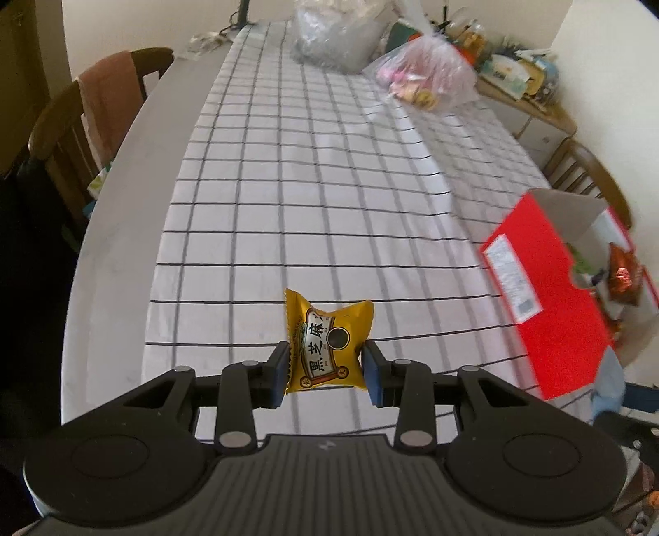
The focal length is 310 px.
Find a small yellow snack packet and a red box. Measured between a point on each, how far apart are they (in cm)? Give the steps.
Small yellow snack packet: at (325, 341), depth ≈ 13.8 cm
Red box: at (559, 320), depth ≈ 24.1 cm
Gap across the image ≈ 23.4 cm
Depth gap = 24.1 - 13.8 = 10.3 cm
Straight-line distance = sqrt(gap across the image^2 + depth gap^2) = sqrt(23.4^2 + 10.3^2) = 25.6 cm
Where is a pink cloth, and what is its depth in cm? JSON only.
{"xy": [111, 93], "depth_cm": 46.1}
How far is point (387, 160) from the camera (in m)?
0.406
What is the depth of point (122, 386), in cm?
19.3
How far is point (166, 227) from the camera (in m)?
0.277
